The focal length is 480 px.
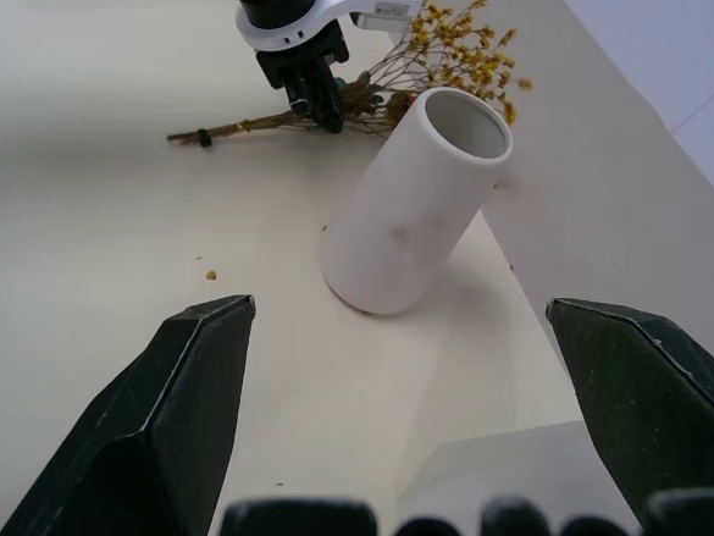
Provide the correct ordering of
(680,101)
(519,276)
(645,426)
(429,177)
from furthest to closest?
1. (680,101)
2. (519,276)
3. (429,177)
4. (645,426)

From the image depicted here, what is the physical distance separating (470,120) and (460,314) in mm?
166

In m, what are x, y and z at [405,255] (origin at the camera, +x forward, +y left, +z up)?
(0.288, -0.029, 0.007)

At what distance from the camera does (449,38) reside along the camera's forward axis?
41.2 centimetres

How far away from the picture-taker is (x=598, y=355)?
8.5 centimetres

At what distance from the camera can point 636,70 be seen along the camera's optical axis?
2.192ft

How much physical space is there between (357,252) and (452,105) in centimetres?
10.2

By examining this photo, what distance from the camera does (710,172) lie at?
0.594 m

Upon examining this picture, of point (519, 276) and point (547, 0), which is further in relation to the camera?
point (547, 0)

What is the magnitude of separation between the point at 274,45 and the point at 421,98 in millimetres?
117

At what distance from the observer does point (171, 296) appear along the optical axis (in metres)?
0.294

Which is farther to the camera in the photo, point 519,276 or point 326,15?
point 519,276

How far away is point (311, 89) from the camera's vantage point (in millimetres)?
353

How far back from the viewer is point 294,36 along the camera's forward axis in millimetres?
301

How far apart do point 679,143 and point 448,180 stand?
551mm

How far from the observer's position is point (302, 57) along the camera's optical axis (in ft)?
1.070

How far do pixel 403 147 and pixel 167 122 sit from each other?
208 millimetres

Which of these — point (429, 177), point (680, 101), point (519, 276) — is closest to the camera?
point (429, 177)

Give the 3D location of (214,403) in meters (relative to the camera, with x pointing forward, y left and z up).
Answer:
(0.078, 0.023, -0.022)

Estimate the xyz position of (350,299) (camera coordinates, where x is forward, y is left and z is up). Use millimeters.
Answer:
(325, 4, -21)

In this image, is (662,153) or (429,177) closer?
(429,177)

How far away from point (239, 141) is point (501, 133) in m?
0.214

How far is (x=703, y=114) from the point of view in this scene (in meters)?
0.598
